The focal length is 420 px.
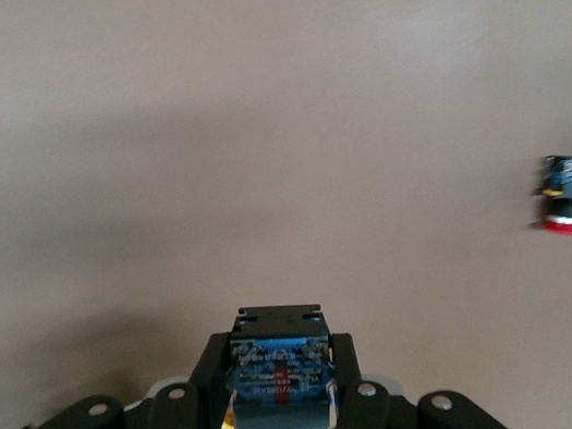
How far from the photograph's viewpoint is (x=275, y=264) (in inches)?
17.52

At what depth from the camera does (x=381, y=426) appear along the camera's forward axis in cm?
9.7

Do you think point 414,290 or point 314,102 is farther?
point 414,290

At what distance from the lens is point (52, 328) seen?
46.5 centimetres

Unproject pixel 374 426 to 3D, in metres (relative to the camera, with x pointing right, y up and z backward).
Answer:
(0.020, -0.049, -0.097)

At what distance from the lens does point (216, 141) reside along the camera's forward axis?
0.41 metres

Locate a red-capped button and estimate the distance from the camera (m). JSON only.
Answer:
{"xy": [564, 229], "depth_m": 0.404}

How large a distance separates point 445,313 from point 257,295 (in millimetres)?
209

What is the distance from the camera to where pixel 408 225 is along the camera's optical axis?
432mm

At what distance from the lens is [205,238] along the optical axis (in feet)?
1.43

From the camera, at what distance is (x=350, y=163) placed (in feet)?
1.35

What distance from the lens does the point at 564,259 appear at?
0.45 metres

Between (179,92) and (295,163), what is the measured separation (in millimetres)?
127

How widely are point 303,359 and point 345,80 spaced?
1.008 ft

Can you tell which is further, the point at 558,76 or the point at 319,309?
the point at 558,76

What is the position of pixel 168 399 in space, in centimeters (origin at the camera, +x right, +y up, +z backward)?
(-3.2, -5.0, -11.7)

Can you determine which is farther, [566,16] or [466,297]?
[466,297]

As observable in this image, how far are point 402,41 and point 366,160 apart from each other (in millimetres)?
115
